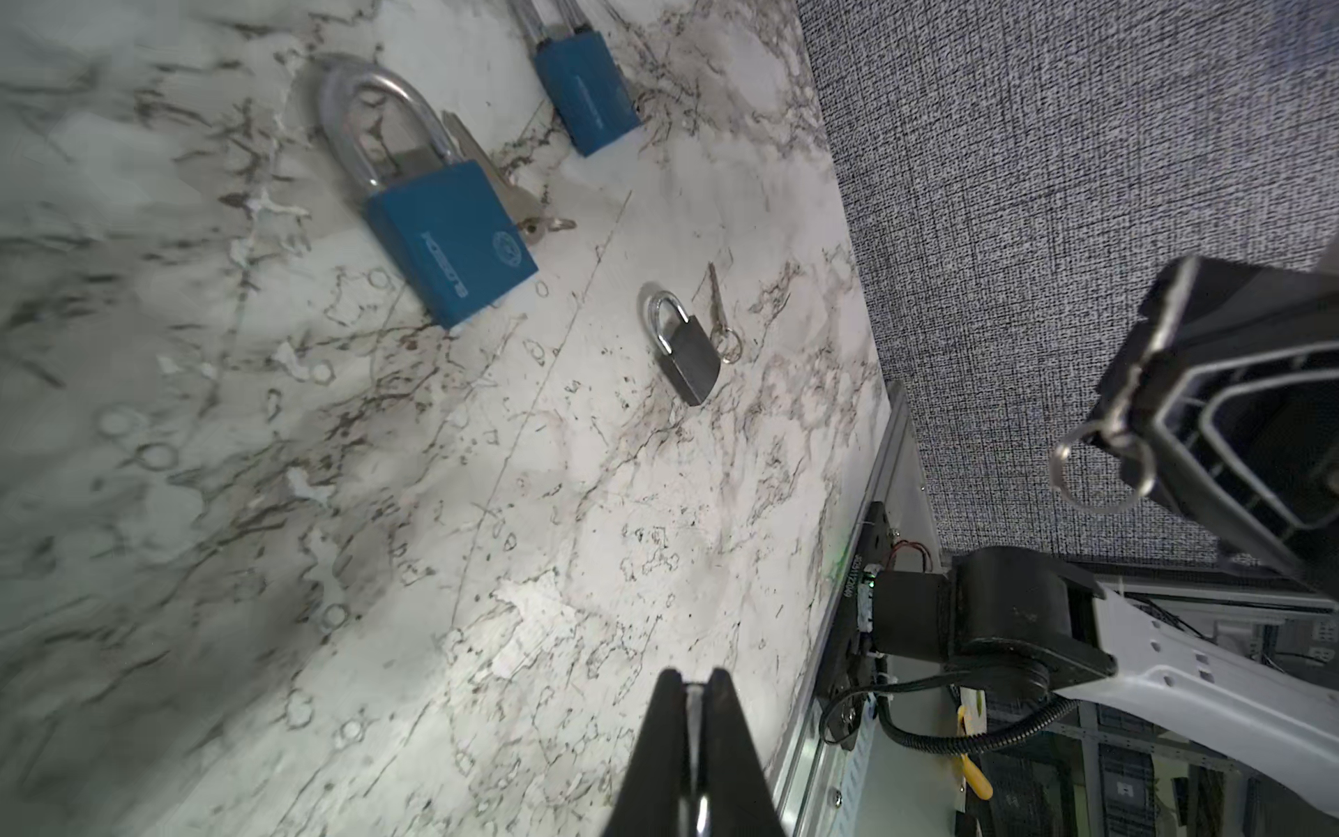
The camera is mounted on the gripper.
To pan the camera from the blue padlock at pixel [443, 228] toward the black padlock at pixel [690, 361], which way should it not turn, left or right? left
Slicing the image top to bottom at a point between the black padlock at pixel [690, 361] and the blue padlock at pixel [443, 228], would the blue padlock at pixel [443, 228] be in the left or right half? left
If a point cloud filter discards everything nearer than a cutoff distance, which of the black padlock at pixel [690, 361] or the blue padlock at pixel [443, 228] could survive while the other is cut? the black padlock
